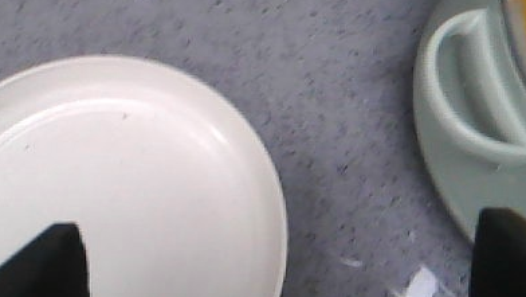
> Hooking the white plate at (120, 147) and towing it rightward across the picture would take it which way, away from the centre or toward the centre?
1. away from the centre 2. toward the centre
2
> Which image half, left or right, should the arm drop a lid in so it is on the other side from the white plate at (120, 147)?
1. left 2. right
2
